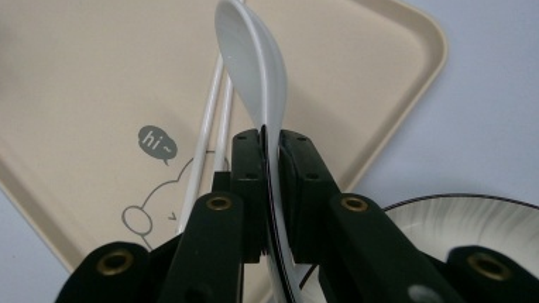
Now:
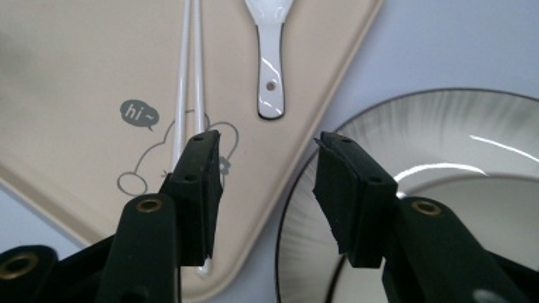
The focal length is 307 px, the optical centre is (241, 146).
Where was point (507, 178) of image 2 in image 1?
out of view
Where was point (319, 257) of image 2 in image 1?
out of view
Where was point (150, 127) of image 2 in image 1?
[166, 161]
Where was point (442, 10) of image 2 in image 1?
[501, 92]
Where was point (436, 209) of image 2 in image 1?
on the gripper
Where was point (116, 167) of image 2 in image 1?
[123, 197]
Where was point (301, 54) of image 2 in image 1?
[339, 112]
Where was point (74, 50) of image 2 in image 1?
[102, 57]
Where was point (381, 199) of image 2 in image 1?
on the gripper
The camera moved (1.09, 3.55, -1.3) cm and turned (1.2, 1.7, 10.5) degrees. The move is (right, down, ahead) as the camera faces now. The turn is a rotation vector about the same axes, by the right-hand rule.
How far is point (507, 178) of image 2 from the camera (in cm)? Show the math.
Match in image 1: out of view, so can't triangulate
Depth by eye ~ 16.1 cm
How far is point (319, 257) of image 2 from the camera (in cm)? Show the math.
Match in image 1: out of view, so can't triangulate
Depth by eye ~ 16.0 cm
